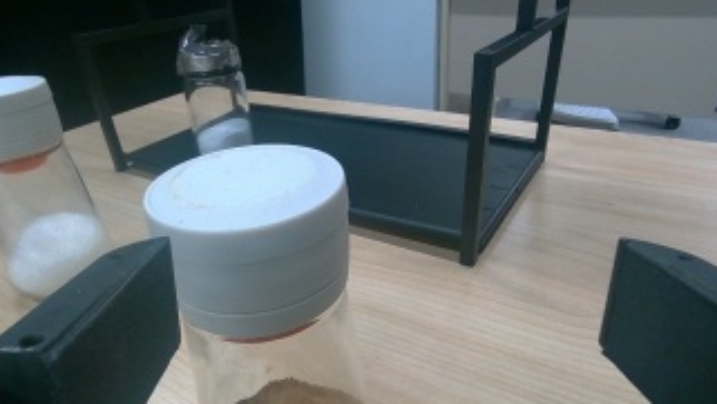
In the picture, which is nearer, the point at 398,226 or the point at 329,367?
the point at 329,367

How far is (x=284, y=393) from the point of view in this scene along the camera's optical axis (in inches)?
5.85

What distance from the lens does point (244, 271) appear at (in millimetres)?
120

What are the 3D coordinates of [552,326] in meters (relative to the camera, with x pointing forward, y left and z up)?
(0.311, -0.124, -0.080)

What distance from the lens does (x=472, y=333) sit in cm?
30.8

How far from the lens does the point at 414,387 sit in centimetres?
27.0

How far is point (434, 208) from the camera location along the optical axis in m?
0.424

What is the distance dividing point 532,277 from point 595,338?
2.67 inches

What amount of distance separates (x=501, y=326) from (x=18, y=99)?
0.321 metres

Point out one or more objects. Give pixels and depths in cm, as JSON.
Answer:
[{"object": "jar", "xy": [264, 315], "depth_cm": 12.9}]

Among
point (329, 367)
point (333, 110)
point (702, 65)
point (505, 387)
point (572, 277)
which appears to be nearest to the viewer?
point (329, 367)

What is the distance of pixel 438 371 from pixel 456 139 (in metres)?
0.347

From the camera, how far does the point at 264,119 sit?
0.698m

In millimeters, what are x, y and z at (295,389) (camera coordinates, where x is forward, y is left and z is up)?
(149, 20, -59)

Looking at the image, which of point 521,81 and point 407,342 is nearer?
point 407,342

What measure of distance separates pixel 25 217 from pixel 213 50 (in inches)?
9.82

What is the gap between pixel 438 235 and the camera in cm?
39.4

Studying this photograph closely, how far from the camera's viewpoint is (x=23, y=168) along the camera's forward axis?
295 mm
